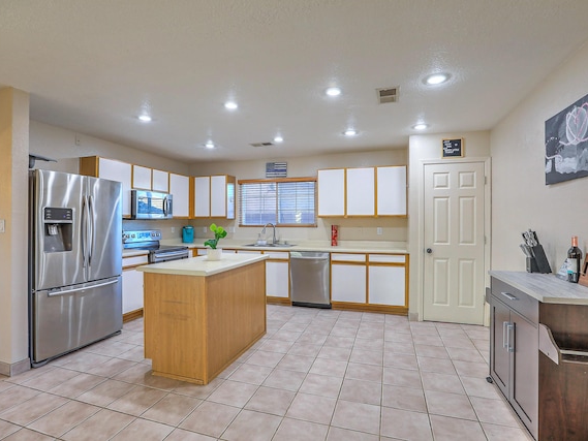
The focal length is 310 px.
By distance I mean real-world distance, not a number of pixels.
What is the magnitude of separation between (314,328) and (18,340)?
2849 mm

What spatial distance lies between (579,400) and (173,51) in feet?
10.1

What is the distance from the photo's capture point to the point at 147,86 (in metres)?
2.56

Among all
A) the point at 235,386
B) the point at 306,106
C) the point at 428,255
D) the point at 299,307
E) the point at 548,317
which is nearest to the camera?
the point at 548,317

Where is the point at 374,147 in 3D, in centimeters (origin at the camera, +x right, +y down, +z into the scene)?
(124, -112, 467)

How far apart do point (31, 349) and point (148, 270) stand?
1.33m

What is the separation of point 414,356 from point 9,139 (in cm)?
411

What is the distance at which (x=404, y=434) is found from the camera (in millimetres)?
1850

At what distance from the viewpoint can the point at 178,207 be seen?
530 centimetres

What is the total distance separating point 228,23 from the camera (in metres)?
1.74

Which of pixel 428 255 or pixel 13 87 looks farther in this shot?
pixel 428 255

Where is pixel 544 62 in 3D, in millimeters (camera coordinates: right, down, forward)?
(1776, -1122, 2163)

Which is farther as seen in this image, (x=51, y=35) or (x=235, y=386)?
(x=235, y=386)

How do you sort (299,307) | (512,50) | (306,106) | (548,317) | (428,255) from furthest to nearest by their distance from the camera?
(299,307), (428,255), (306,106), (512,50), (548,317)

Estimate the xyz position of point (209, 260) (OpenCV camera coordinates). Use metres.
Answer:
(-0.83, 0.39, 3.00)

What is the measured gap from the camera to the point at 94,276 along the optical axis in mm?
3212

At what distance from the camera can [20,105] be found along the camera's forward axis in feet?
8.69

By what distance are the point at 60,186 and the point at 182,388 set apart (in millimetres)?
2168

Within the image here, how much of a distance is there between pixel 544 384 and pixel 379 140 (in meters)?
3.35

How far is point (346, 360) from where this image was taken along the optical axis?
284 centimetres

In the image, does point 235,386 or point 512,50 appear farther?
point 235,386

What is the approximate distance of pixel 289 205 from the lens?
5.37m

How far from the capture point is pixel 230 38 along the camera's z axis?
74.1 inches
